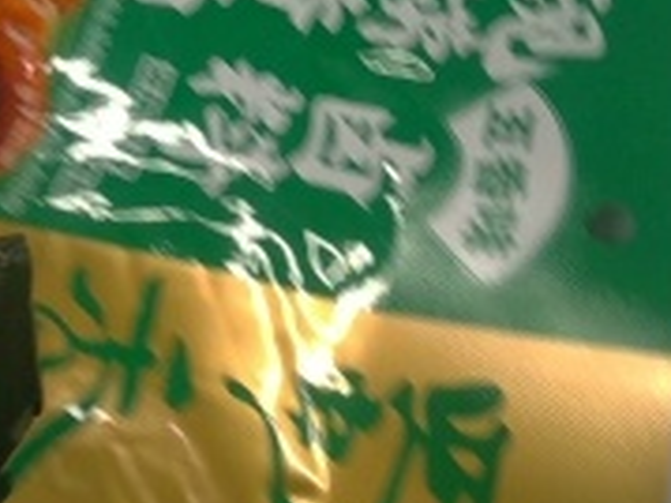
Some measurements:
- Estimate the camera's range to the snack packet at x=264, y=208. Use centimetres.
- 15.4 centimetres
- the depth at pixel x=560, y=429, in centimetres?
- 13.2 centimetres
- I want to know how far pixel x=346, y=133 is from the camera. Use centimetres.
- 15.9 centimetres
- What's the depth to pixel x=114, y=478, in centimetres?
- 14.1 centimetres
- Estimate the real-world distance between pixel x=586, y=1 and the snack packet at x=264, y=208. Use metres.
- 0.076 metres
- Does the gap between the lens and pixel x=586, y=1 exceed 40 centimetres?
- no
